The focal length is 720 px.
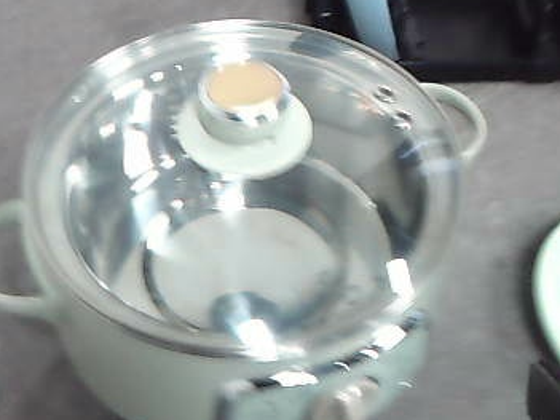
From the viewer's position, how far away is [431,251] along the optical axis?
0.380m

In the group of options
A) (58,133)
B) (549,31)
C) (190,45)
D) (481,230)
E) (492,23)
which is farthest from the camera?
(492,23)

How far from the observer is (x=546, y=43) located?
26.05 inches

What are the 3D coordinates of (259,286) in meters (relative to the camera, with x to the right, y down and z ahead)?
(-0.014, 0.050, 0.476)

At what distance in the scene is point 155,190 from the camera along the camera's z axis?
493 mm

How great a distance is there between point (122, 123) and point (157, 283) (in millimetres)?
106

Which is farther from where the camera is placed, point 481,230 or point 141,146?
point 481,230

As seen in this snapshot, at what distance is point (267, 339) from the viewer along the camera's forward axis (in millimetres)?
344

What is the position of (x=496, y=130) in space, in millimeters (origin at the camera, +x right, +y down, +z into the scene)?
(187, -69, 630)

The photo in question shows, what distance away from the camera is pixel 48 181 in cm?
39.8

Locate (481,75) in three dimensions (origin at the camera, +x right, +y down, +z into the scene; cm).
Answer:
(18.2, -12.2, 66.1)

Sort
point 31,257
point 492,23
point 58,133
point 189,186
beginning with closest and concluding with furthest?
point 31,257, point 58,133, point 189,186, point 492,23

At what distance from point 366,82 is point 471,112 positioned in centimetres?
7.0

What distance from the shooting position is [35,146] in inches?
15.98

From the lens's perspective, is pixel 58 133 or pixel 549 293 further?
pixel 549 293

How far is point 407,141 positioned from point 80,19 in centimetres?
40.6

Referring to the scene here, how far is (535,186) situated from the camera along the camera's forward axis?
591 mm

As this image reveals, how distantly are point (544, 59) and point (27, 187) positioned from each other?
47.4 cm

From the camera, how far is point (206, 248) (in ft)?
1.612

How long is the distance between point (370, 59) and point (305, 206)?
11.5 cm

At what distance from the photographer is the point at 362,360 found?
0.354 metres

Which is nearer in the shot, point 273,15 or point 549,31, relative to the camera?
point 549,31

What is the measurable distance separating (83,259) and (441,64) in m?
0.395
